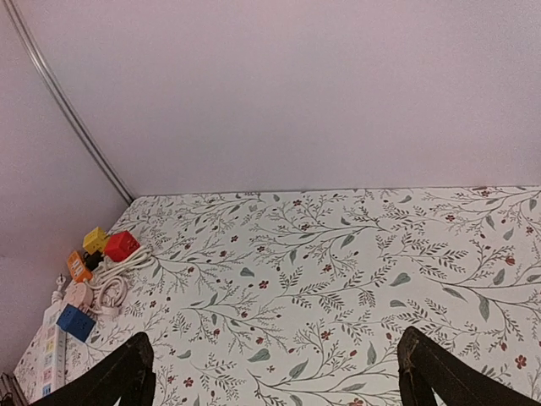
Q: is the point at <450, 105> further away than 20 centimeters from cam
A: yes
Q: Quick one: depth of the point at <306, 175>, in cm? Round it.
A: 58 centimeters
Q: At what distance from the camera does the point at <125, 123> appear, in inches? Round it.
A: 27 inches
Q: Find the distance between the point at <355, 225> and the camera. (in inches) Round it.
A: 19 inches
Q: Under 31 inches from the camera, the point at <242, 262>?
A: yes
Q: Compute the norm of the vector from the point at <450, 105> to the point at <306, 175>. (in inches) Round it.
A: 12 inches
